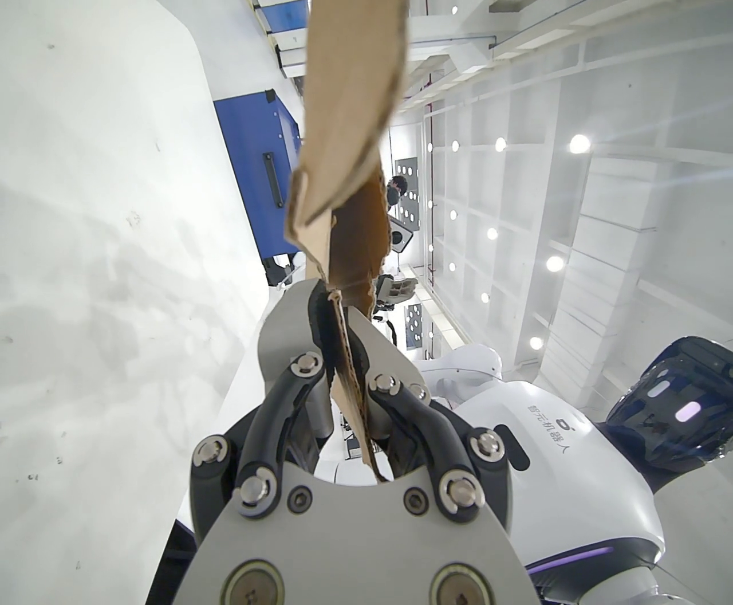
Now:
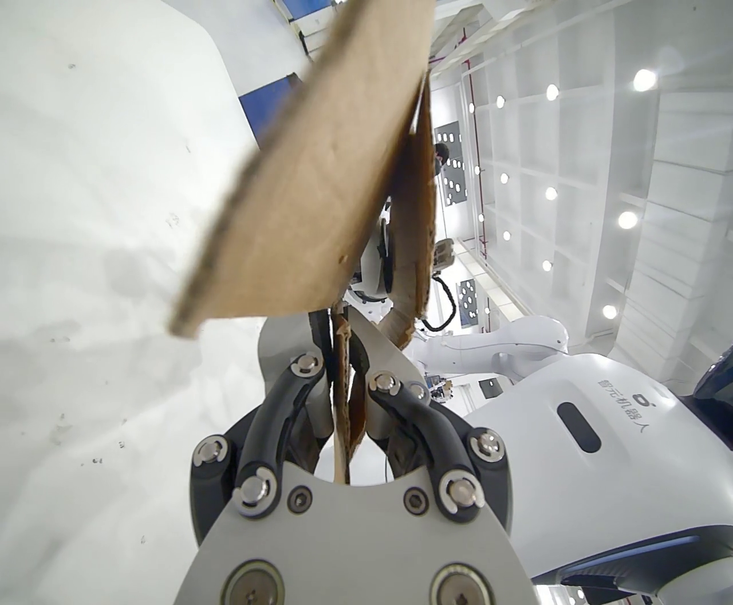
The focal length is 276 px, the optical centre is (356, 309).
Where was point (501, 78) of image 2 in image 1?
[458, 125]
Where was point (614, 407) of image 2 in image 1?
[541, 430]
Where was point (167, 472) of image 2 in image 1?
[106, 492]
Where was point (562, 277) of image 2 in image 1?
[497, 309]
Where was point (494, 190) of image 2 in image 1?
[444, 224]
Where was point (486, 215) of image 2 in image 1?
[435, 246]
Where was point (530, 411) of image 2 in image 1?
hidden
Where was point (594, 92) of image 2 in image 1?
[535, 149]
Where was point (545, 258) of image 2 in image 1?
[484, 290]
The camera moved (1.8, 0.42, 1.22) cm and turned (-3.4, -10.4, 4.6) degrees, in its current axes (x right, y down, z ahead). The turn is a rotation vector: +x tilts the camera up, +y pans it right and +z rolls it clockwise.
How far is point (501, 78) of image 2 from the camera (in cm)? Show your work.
Match in image 1: (458, 125)
Lens distortion: too large to triangulate
Depth by eye ≈ 568.4 cm
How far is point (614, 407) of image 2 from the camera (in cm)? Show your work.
Match in image 1: (541, 430)
Lens distortion: too large to triangulate
Depth by eye ≈ 30.6 cm
